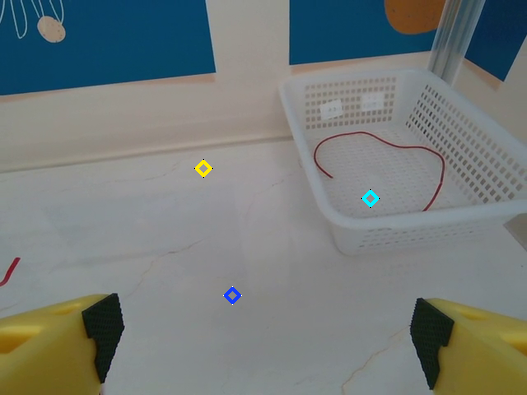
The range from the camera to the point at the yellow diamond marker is 21.9 inches.
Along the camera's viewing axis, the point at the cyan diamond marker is 18.6 inches out.
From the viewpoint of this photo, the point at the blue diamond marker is 14.9 inches away.
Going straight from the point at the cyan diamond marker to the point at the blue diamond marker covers 9.6 inches.
